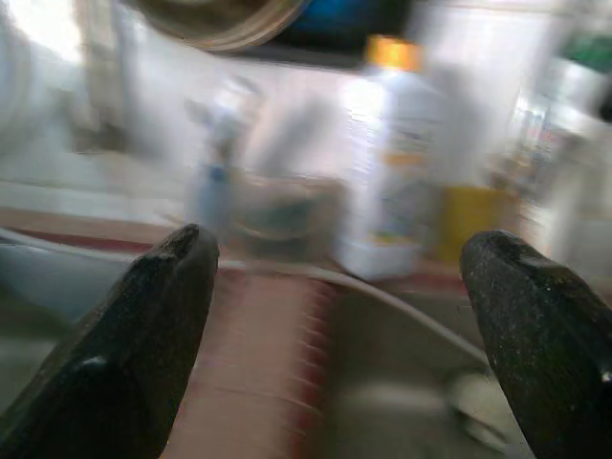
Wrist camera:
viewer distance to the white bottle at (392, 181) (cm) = 35.2
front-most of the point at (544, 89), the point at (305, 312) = point at (305, 312)
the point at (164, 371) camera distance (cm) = 6.7
